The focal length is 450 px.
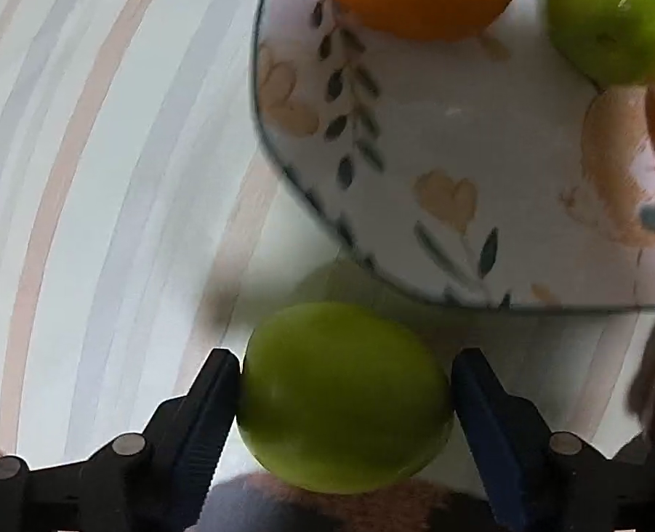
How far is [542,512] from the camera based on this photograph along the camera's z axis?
0.063 meters

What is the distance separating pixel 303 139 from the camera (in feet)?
0.411

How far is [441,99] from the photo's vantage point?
0.139 metres

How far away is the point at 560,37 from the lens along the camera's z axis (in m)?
0.116

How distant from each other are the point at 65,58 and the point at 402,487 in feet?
0.722

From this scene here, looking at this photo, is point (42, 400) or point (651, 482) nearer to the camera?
point (651, 482)

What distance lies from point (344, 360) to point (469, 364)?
33 mm

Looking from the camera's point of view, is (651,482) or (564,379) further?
(564,379)

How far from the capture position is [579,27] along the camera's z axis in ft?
0.346

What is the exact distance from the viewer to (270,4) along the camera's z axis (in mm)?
120

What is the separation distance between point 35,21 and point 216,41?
0.102 m

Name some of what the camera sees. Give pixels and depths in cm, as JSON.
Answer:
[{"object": "patterned plate", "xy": [456, 181], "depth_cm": 13.7}, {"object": "striped mat", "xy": [64, 51], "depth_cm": 15.4}, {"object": "green fruit", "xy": [344, 396], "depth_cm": 9.7}]

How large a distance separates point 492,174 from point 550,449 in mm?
93

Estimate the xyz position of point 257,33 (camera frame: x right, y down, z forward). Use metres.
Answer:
(-0.021, -0.069, 0.119)

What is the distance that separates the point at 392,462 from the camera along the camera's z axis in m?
0.104

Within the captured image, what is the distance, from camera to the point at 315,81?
0.131 metres

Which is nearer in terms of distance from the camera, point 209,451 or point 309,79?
point 209,451

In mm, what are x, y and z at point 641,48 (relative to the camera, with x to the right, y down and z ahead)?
(93, -63, 96)
